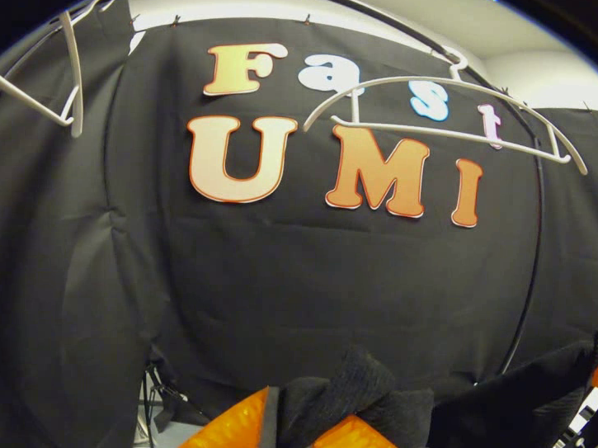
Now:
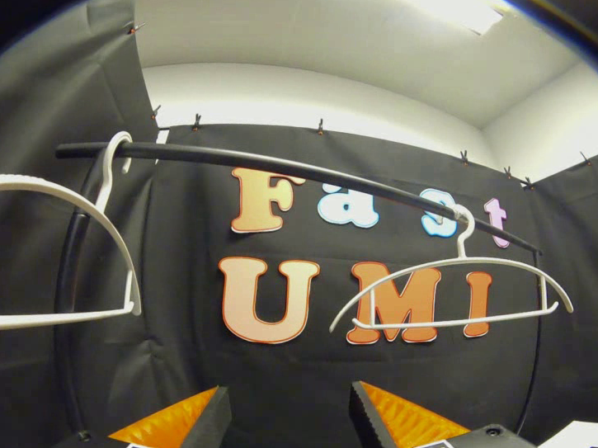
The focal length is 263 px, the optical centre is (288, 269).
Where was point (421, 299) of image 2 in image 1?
[407, 171]
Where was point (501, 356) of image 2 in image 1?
[490, 256]
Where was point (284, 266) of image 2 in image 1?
[258, 122]
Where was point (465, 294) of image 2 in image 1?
[454, 180]
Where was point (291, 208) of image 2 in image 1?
[269, 75]
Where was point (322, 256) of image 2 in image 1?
[301, 116]
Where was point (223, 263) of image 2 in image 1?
[192, 123]
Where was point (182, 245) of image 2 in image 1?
[150, 115]
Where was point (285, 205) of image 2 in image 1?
[263, 73]
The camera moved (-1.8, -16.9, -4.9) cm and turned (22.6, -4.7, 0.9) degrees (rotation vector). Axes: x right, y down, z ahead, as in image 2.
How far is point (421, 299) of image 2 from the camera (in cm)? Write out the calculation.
Same point in image 1: (407, 171)
Lens distortion: too large to triangulate
Estimated depth ≈ 79.8 cm
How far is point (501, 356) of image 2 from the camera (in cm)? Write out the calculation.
Same point in image 1: (490, 256)
Lens distortion: too large to triangulate
Estimated depth ≈ 74.2 cm
